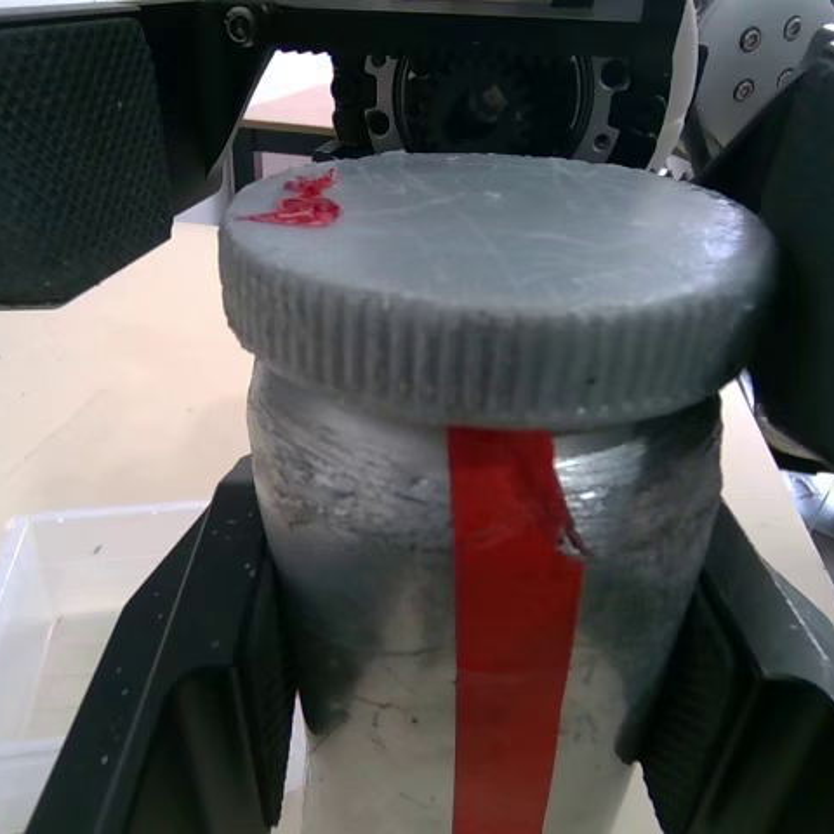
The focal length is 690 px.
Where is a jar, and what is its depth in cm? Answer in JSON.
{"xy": [496, 591], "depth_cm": 5.7}
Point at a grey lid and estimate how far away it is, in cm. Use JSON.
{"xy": [496, 242], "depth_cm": 5.9}
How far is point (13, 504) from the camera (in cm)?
34.8
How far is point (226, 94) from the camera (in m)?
0.100
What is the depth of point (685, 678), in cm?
6.6
